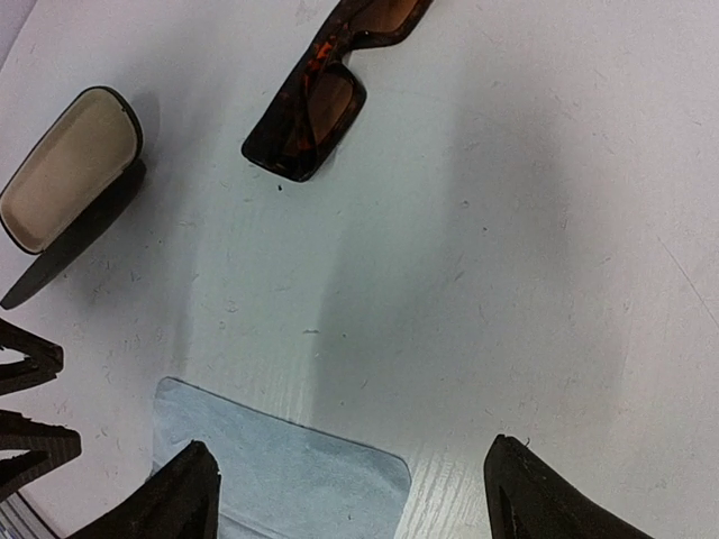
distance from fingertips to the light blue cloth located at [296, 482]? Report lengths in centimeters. It measures 8.4 cm.
